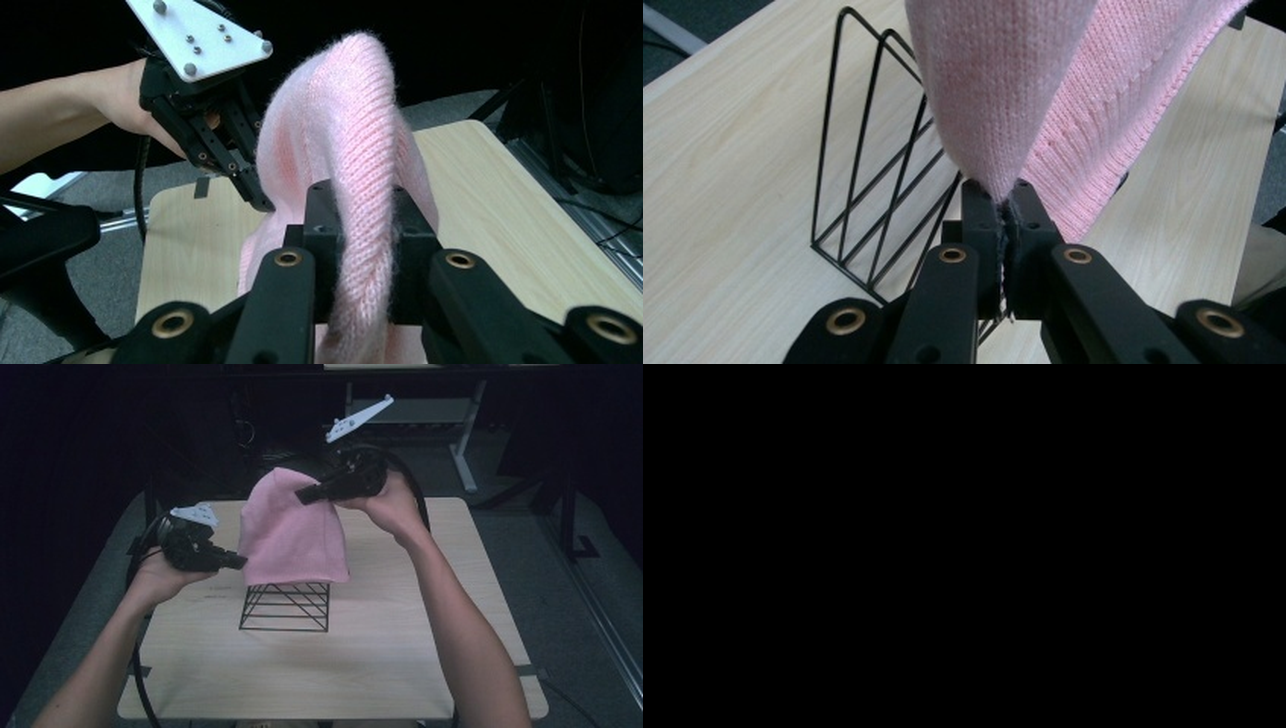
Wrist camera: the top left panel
farther from camera (the cloth at 364,188 vs the surface at 308,49):
the surface at 308,49
which farther the surface at 498,165 vs the surface at 70,268:
the surface at 70,268
depth to the surface at 578,290:
38 cm
the surface at 112,263 depth (from camera):
124 cm
